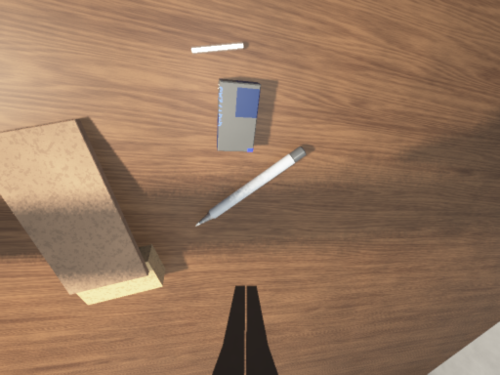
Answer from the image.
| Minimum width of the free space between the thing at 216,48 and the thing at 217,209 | 9.3 centimetres |
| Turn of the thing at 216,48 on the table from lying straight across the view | 5° |
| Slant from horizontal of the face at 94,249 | 10° |
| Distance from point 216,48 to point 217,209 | 13.8 centimetres |
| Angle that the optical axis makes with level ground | 56° |
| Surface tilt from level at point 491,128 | 0° |
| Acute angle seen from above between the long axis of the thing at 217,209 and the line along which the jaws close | 36° |
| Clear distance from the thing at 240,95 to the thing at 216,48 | 1.7 centimetres |
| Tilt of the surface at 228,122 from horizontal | 0° |
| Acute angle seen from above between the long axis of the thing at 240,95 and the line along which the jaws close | 85° |
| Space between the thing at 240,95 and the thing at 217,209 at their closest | 2.8 centimetres |
